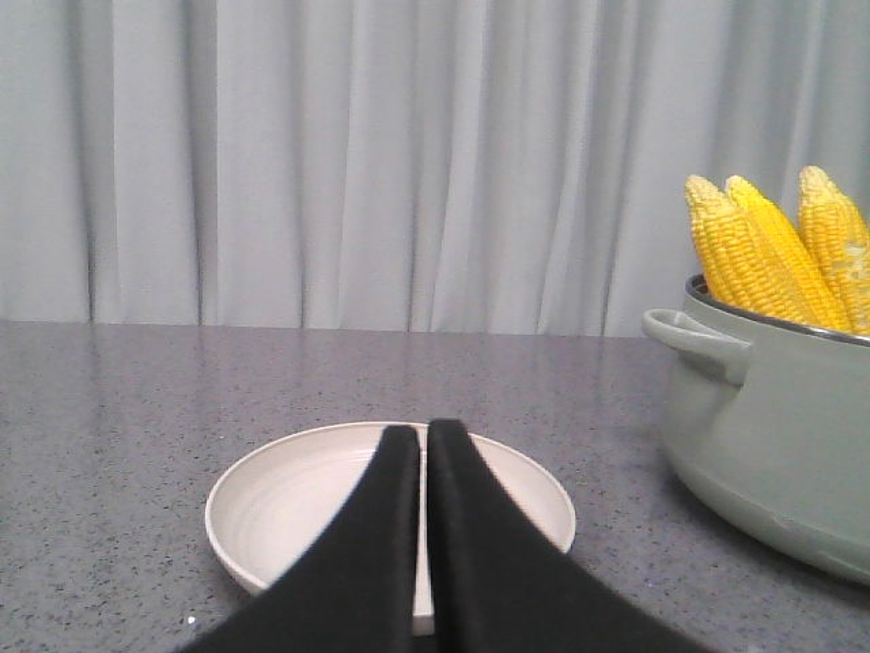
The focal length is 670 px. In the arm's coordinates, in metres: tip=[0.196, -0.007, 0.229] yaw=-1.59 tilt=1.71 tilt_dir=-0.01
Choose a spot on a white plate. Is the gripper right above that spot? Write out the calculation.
White plate: at (314, 475)
Going straight down, the gripper lands: below the image
Gap right in the image ≈ -0.055 m
Gap up in the image ≈ 0.274 m
Image right, in the arm's axes = (cos(yaw), sin(yaw)) = (cos(-1.59), sin(-1.59)) = (-0.019, -1.000)
Image up, in the arm's axes = (-sin(yaw), cos(yaw)) = (1.000, -0.019)
Move = gap right * image right + gap up * image up = -0.055 * (-0.019, -1.000) + 0.274 * (1.000, -0.019) = (0.275, 0.050) m
Target = tip + move = (0.196, -0.007) + (0.275, 0.050) = (0.471, 0.043) m
Distance to move = sqrt(0.275^2 + 0.050^2) = 0.280 m
Lined up (within 0.02 m)? 0.280 >= 0.02, so no
